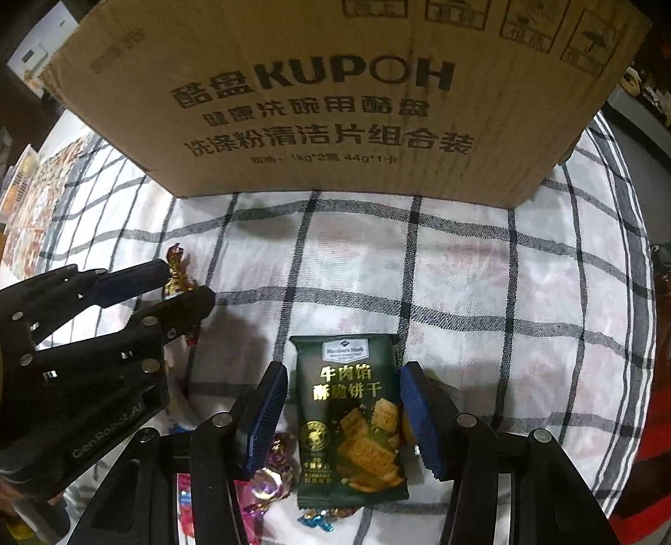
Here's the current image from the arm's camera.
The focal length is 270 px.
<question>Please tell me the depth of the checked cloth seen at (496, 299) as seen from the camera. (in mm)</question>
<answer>129 mm</answer>
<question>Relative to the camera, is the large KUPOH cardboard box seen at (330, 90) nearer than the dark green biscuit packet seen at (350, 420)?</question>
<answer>yes</answer>
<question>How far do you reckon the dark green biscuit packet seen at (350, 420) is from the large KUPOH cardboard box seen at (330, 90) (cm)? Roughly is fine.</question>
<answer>13 cm</answer>
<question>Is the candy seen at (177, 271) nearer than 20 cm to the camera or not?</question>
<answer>yes</answer>
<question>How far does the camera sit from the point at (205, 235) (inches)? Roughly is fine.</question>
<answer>7 in</answer>
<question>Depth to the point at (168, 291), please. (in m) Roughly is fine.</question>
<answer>0.15 m</answer>
